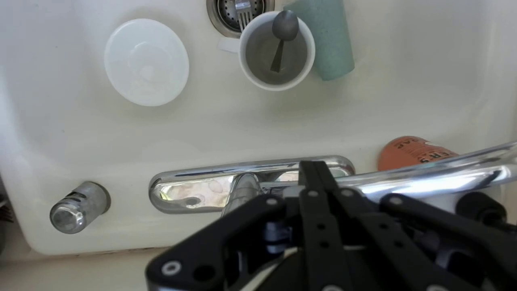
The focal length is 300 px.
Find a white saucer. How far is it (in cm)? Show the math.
Position in the image: (147, 63)
Endpoints: (109, 81), (183, 44)
Span in pixels = √((183 - 109)² + (81 - 44)²) = 83 px
True span ≈ 13.7 cm
Depth = focal length × true span / span in pixels = 300 × 13.7 / 83 = 49.5 cm
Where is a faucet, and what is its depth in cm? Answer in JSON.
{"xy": [420, 182], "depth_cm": 22.5}
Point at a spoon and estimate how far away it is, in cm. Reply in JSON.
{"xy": [284, 26], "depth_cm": 37.8}
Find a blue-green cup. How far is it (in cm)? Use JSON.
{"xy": [329, 41], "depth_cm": 44.2}
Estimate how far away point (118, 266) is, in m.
0.393
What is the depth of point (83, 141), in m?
0.422
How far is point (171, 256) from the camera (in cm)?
9.0
